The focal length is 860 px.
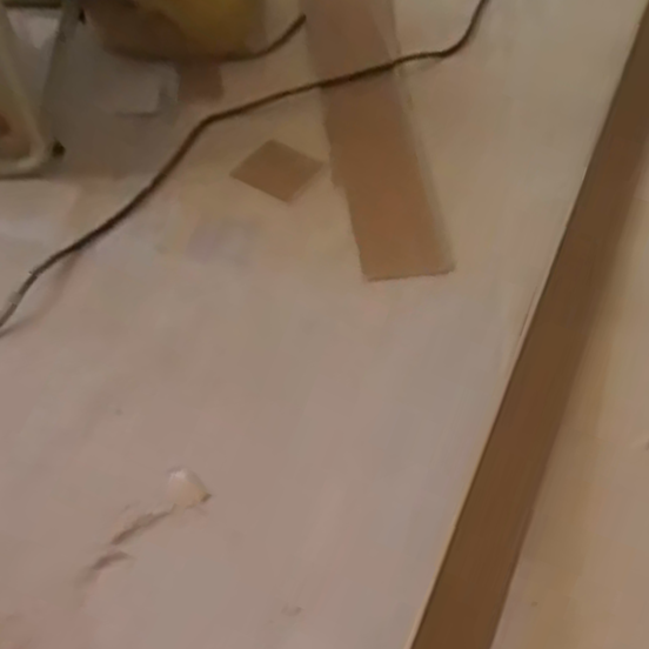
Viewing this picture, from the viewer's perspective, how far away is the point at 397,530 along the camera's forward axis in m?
0.774

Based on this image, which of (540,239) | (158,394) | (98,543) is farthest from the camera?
(540,239)

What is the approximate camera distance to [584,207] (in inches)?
39.51

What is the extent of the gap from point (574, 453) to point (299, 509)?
0.884 feet

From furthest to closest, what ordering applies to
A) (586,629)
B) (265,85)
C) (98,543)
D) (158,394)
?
(265,85) > (158,394) > (98,543) > (586,629)

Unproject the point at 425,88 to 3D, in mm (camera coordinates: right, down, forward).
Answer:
(137, -307, 1188)

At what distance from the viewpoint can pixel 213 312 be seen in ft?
3.059

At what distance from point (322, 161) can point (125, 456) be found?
17.88 inches

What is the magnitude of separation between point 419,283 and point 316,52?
0.438m

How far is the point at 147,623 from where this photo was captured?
71.7cm

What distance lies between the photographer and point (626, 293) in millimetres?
945

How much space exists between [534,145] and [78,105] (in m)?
0.552

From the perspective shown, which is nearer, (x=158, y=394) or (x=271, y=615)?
(x=271, y=615)

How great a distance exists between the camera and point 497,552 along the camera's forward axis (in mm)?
710

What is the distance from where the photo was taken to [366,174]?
1076 millimetres

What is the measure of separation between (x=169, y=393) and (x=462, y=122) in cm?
52.4

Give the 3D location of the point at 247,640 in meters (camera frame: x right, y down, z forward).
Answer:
(-0.065, 0.264, 0.702)

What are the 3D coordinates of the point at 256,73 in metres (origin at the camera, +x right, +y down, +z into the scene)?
(-0.083, -0.325, 1.223)

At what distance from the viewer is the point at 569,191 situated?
1.023 meters

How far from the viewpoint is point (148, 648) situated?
2.305 ft

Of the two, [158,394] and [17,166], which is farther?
[17,166]

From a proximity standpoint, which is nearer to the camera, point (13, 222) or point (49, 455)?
point (49, 455)

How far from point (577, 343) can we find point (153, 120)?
0.599 m
